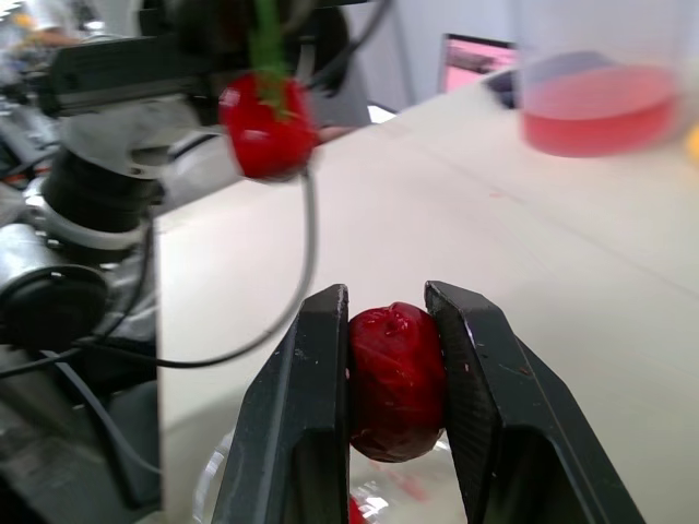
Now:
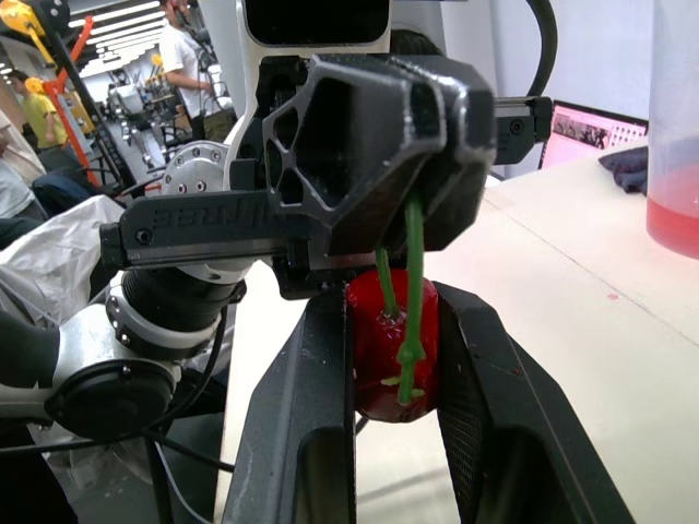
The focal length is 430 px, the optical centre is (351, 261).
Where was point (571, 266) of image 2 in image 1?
[463, 175]
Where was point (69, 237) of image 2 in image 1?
out of view
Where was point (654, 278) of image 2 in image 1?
[529, 175]
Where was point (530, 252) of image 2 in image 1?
[429, 169]
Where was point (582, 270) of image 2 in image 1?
[472, 177]
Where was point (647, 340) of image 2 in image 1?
[522, 223]
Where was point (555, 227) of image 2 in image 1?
[449, 145]
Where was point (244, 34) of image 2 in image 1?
out of view
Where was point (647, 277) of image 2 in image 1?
[524, 175]
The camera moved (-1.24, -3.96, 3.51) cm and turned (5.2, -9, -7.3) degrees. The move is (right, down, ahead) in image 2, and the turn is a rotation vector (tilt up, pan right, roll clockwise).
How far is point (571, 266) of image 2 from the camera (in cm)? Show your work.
Same point in image 1: (463, 175)
Lens distortion: small
Corrected for the turn = (463, 175) rotated by (-5.2, 9, 7.3) degrees = (545, 231)
Shift in y = 231 − 266 = -35 px
Pixels from centre = 231 − 261 = -30 px
Depth = (focal length × move down − pixels from centre × move ahead) ÷ shift = (430 × (-3.96) − (-30) × 3.51) ÷ (-35) = (-1702.8 − (-105.3)) ÷ (-35) = -1597.5 ÷ (-35) = 45.6 cm
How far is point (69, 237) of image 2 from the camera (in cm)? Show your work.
Same point in image 1: out of view, so can't triangulate
Depth by eye ≈ 103.6 cm
